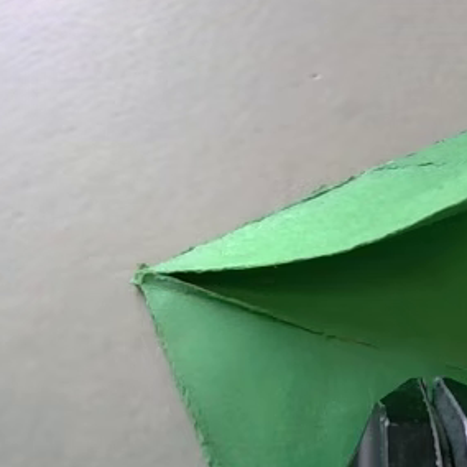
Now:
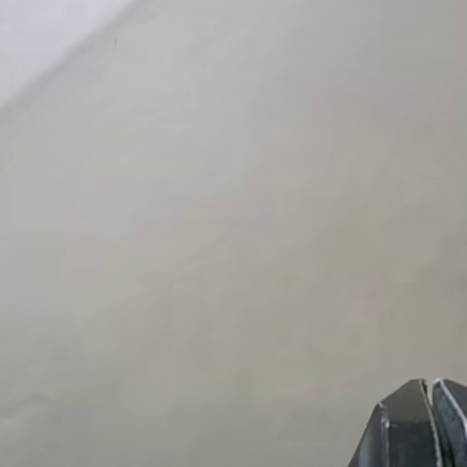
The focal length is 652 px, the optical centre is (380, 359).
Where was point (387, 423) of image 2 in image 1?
on the gripper
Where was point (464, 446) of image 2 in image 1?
on the gripper
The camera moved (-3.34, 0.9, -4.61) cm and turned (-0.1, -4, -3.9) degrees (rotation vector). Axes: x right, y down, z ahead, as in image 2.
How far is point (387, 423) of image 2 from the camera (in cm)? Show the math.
Same point in image 1: it moves with the camera, so can't triangulate
Estimated depth ≈ 7.4 cm
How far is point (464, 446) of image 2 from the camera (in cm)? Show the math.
Same point in image 1: it moves with the camera, so can't triangulate
Estimated depth ≈ 7.2 cm
